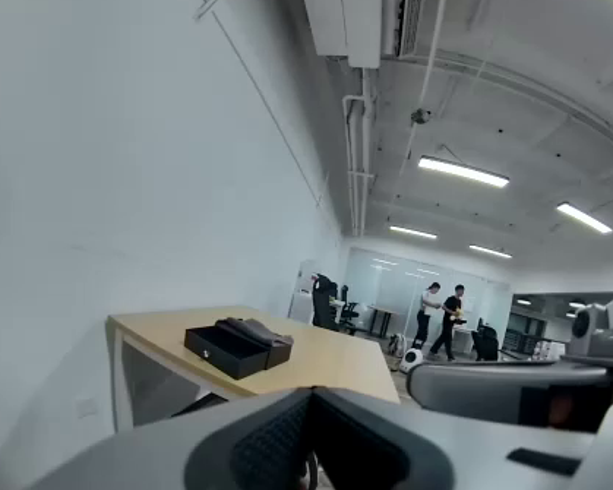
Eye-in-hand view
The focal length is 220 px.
In camera coordinates, the box located at 237,345 has a depth of 2 feet.
From the lens, the spot at 272,136 is about 5 feet away.
Measured from the camera, the spot at 341,95 is 9 feet away.
Seen from the camera, the spot at 354,300 lies at a depth of 16 feet.
The camera sees the spot at 410,288 at a depth of 15 feet.
Measured from the camera, the spot at 170,168 is 3 feet away.
